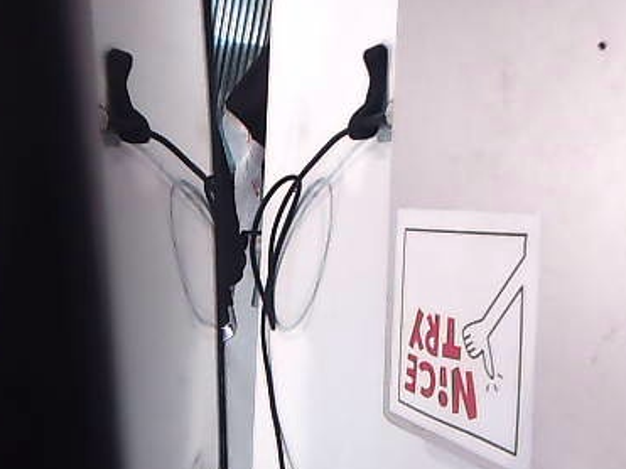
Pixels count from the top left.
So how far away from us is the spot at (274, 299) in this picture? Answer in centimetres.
~52.3 cm.

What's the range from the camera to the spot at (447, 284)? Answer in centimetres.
~30.9 cm.

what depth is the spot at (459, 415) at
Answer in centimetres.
~30.2 cm.

